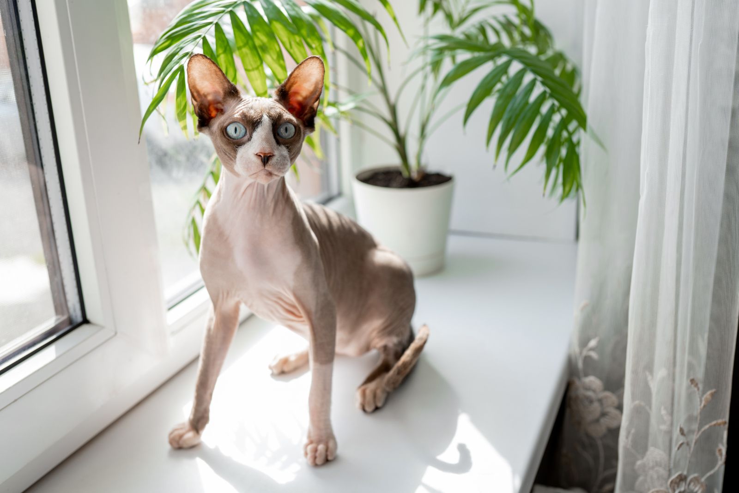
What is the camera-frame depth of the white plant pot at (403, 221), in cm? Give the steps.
Edges: (431, 177), (430, 275)
Real size parallel to the image plane ≈ 17.8 cm
Size in pixels = √((431 − 430)² + (275 − 177)²) = 98 px
Focal length ≈ 650 px
Distance from the camera = focal length × real size ÷ size in pixels = 650 × 17.8 ÷ 98 = 118.1 cm
